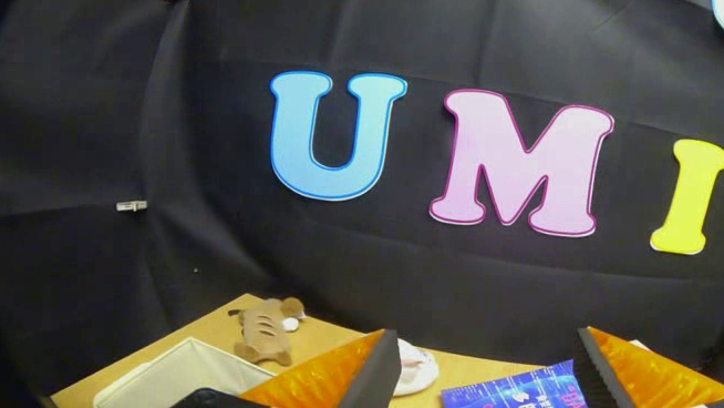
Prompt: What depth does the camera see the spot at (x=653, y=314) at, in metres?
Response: 0.619 metres

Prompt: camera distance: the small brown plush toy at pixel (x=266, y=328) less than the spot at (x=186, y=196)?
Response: Yes

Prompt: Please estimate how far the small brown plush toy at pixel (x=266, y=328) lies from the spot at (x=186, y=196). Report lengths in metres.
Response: 0.568 metres

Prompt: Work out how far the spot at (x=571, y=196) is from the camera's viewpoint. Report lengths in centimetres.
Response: 65.5 centimetres

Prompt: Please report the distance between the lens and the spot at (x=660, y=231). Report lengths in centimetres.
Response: 59.4 centimetres

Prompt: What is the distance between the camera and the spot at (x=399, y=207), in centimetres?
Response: 79.8 centimetres

